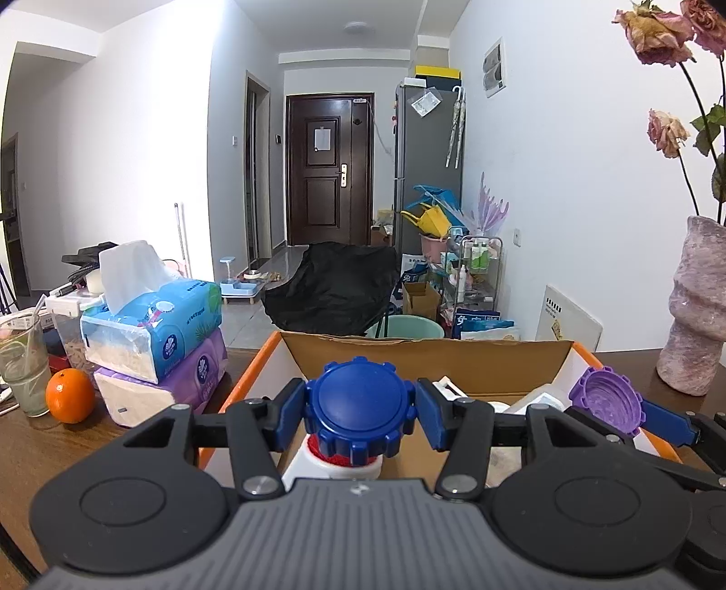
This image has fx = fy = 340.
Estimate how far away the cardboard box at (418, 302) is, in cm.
218.2
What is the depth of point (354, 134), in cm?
409.0
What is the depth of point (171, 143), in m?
2.112
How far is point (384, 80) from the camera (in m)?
3.736
